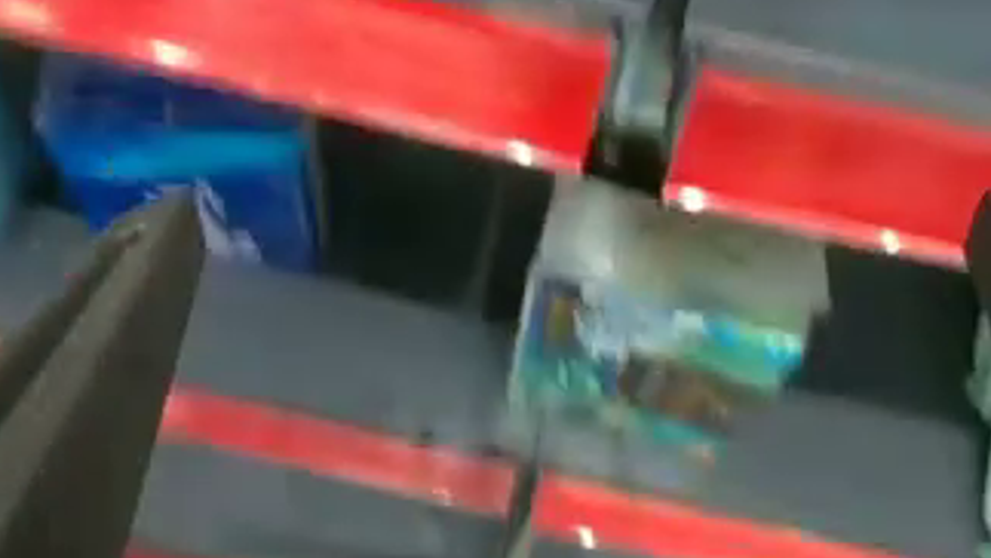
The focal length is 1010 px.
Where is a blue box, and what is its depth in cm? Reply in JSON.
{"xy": [148, 136], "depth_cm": 56.5}
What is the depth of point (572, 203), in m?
0.489
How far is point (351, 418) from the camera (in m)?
0.654
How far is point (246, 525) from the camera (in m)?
1.018
